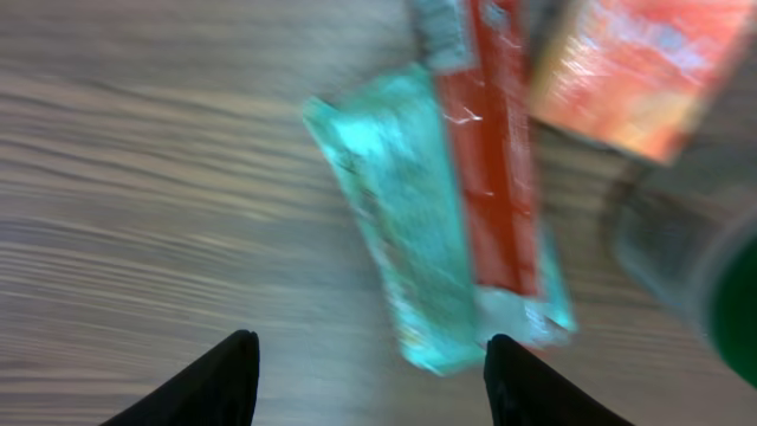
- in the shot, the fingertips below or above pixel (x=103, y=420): above
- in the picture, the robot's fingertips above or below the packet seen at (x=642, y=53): below
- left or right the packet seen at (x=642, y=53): right
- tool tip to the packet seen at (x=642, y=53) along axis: 0.061 metres
